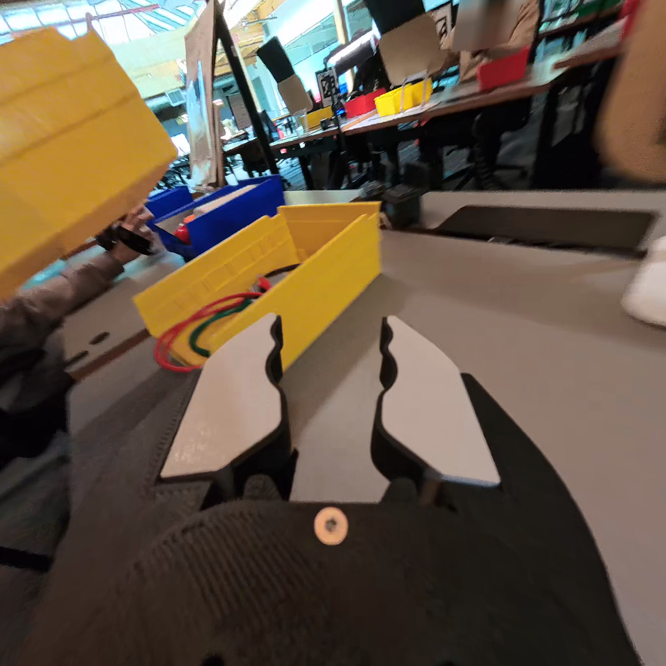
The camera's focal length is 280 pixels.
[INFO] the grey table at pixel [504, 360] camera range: 26.3 cm.
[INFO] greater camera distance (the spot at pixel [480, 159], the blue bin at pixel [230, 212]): The spot at pixel [480, 159].
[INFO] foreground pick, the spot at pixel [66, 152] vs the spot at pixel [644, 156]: The spot at pixel [644, 156].
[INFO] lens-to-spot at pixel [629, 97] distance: 19.0 cm.
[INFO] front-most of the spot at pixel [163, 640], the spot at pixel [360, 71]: The spot at pixel [163, 640].
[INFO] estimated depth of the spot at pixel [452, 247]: 43.0 cm.
